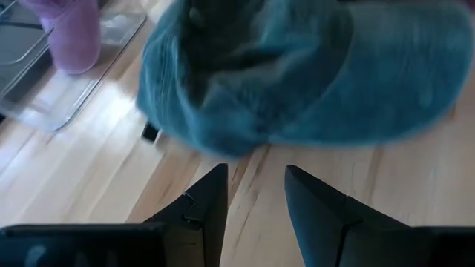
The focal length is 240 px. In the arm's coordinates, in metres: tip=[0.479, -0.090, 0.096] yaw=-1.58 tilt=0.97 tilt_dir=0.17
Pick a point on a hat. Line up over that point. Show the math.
Hat: at (297, 75)
Going straight down, the gripper lands at: (282, 223)
Gap right in the picture: about 0.025 m
Gap up in the picture: about 0.082 m
Picture right, in the arm's axes = (cos(yaw), sin(yaw)) = (cos(-1.58), sin(-1.58)) = (-0.009, -1.000)
Picture up, in the arm's axes = (-sin(yaw), cos(yaw)) = (1.000, -0.009)
Move = gap right * picture right + gap up * picture up = 0.025 * (-0.009, -1.000) + 0.082 * (1.000, -0.009) = (0.082, -0.026) m
Goal = tip + move = (0.479, -0.090) + (0.082, -0.026) = (0.561, -0.116) m
Length of the move = sqrt(0.082^2 + (-0.026)^2) = 0.086 m
Lined up to begin with (within 0.02 m)? 0.086 >= 0.02, so no
